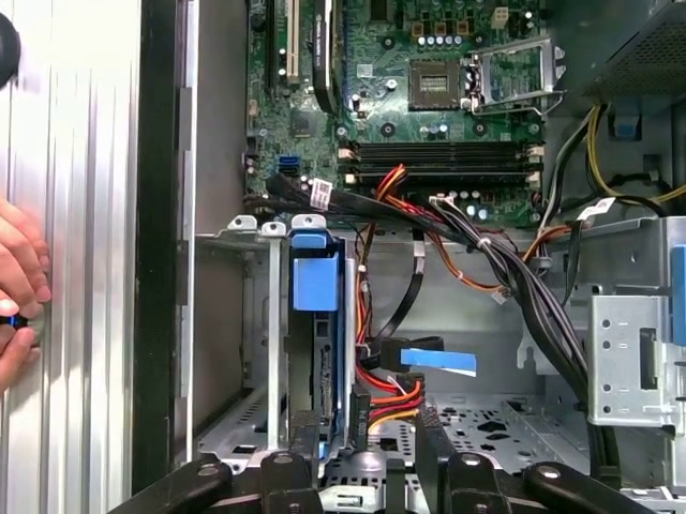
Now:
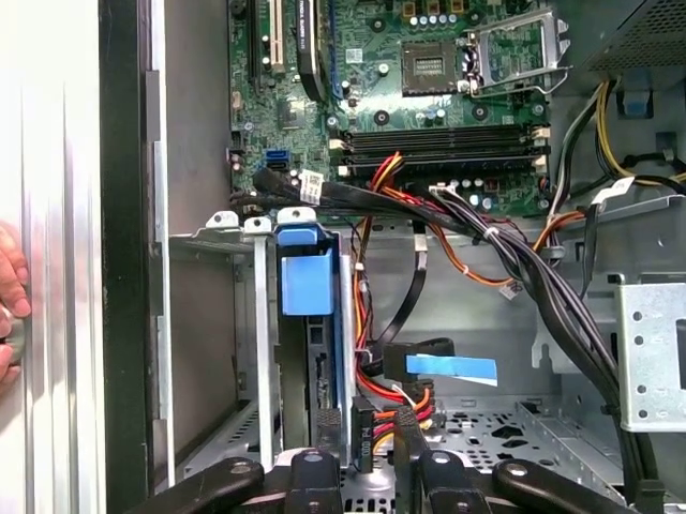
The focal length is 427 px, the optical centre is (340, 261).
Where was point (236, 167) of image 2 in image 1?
[250, 170]
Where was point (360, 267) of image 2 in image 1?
[363, 268]
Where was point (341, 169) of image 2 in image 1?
[348, 177]
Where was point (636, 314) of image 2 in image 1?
[605, 321]
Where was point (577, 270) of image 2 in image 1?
[562, 280]
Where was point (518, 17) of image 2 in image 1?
[519, 42]
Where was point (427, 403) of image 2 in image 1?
[417, 393]
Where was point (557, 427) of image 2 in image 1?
[539, 424]
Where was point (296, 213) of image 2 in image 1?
[308, 220]
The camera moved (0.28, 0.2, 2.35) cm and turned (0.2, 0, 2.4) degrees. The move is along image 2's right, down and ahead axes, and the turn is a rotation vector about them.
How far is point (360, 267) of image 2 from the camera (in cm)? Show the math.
Match in image 1: (363, 268)
Lens distortion: small
Corrected for the turn = (363, 268) rotated by (-0.2, 0, -2.4) degrees = (363, 269)
Parallax in x = 363 − 360 = 3 px, too small to triangulate
Depth by eye ≈ 27.5 cm
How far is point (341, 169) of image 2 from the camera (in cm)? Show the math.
Match in image 1: (348, 177)
Lens distortion: small
Corrected for the turn = (348, 177) rotated by (-0.2, 0, -2.4) degrees = (345, 178)
Parallax in y = 178 − 169 = 9 px, too small to triangulate
Depth by eye ≈ 30.8 cm
